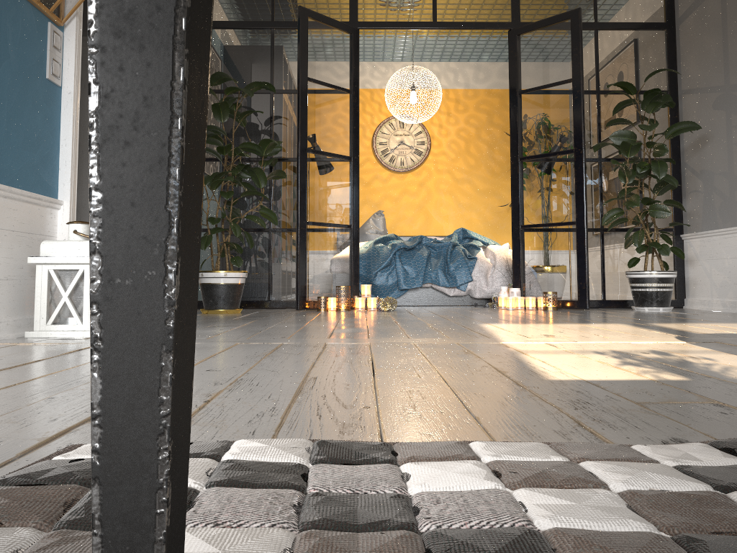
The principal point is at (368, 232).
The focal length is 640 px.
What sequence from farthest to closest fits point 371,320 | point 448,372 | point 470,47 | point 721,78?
point 470,47 > point 721,78 > point 371,320 > point 448,372

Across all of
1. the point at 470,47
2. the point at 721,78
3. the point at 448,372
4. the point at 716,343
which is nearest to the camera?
the point at 448,372

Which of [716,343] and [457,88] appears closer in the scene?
[716,343]

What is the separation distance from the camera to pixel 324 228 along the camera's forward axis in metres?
4.92

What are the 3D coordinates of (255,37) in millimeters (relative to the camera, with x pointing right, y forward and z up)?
(-938, 5301, 1630)

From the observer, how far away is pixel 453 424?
998 mm

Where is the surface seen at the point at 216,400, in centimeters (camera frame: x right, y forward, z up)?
(-29, 120, -32)

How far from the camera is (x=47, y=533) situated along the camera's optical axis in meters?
0.51

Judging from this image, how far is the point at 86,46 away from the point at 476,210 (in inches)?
184

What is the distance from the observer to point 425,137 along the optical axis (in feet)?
26.0

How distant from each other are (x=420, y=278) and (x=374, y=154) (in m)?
2.81

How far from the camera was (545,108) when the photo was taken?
16.6 feet

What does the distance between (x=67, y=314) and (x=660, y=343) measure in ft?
7.50

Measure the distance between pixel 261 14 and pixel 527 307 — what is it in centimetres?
322

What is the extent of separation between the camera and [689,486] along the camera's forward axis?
24.5 inches

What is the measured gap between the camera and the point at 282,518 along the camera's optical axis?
21.0 inches

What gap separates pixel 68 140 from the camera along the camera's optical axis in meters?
2.97

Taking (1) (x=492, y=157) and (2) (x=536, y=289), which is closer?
(2) (x=536, y=289)

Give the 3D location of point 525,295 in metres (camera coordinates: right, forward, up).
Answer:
(1.26, 5.11, -0.50)

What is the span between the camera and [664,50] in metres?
5.33

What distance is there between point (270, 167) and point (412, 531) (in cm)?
483

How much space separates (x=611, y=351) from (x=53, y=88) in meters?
2.59
